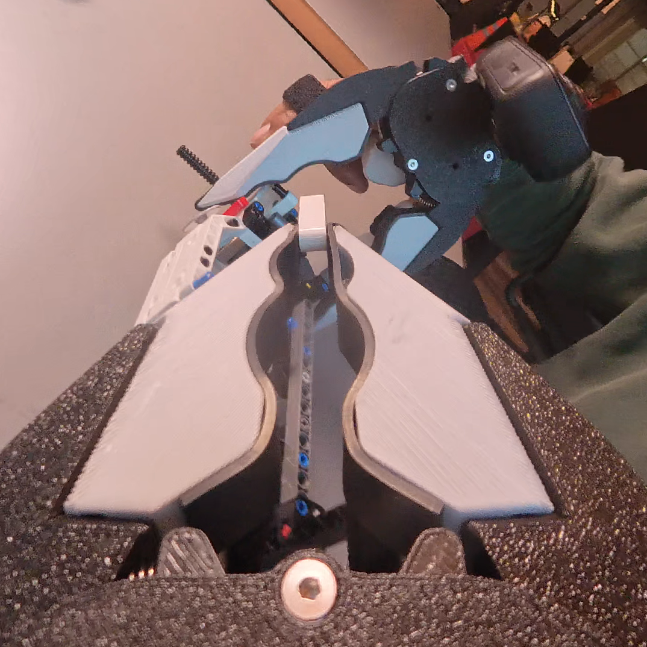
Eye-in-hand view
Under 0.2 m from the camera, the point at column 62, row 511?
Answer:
Yes
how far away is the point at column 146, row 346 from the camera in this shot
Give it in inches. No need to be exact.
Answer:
4 in
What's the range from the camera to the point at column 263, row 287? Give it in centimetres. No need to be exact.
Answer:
11 cm
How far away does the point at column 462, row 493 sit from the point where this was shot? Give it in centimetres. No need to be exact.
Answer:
7 cm
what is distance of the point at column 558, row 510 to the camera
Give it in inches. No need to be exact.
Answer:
3 in
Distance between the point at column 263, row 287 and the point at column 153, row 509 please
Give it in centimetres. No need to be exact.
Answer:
5 cm
